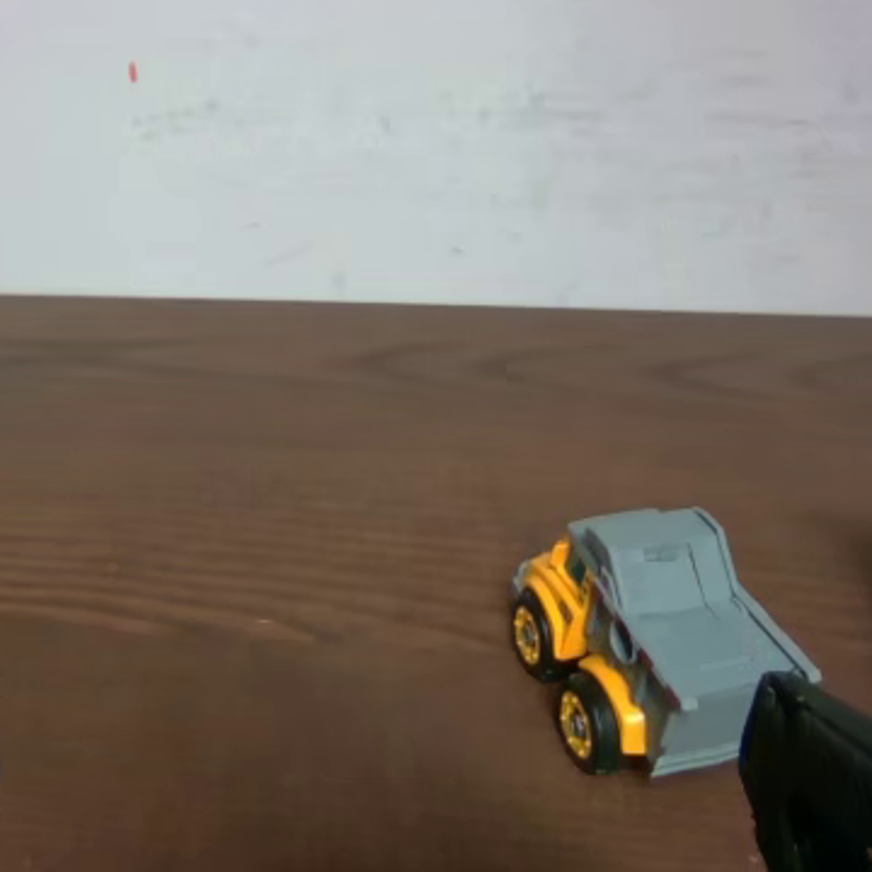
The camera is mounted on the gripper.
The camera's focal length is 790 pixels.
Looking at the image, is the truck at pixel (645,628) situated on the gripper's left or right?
right
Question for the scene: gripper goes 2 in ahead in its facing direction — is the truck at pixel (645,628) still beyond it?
Yes.
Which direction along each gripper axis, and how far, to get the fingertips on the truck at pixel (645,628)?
Right: 3.6 in, then down: 3.5 in, then forward: 4.9 in.
